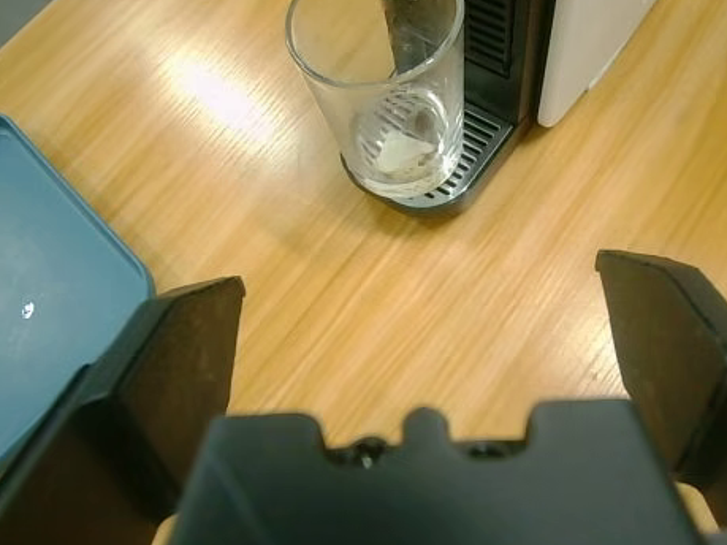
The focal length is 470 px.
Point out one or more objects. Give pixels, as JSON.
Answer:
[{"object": "clear glass tumbler", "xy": [382, 67]}]

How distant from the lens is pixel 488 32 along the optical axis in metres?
0.22

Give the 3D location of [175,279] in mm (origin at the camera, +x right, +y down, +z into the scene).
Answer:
(-112, 5, 300)

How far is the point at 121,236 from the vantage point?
0.32 metres

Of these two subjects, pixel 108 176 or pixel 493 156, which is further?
pixel 108 176

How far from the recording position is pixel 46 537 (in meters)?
0.07

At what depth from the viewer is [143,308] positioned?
0.10 metres

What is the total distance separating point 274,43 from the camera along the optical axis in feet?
1.19

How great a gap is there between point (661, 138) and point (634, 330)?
0.22 m

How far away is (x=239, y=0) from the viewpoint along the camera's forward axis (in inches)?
15.27

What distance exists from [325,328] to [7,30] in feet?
6.95

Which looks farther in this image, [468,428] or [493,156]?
[493,156]

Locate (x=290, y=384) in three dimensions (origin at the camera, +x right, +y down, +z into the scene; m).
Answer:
(-0.039, 0.061, 0.257)

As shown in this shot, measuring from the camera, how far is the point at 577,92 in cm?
27.4

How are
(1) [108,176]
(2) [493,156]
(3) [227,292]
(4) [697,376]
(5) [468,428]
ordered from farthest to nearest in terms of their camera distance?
(1) [108,176], (2) [493,156], (5) [468,428], (3) [227,292], (4) [697,376]

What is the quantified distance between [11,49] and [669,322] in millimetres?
516

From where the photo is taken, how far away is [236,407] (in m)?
0.26

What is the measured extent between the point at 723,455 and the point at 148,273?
0.958ft
